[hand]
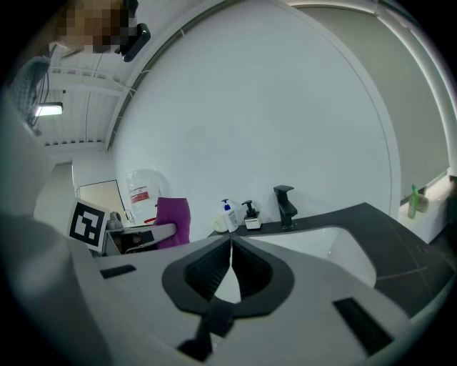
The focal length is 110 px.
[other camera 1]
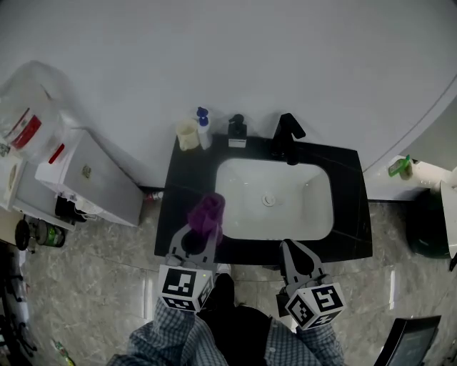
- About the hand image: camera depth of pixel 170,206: 194 millimeters
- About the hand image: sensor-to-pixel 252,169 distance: 520 millimeters
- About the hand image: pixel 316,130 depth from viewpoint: 367 millimeters
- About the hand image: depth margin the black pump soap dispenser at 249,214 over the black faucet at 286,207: 162 millimeters
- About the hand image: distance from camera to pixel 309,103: 353 millimeters
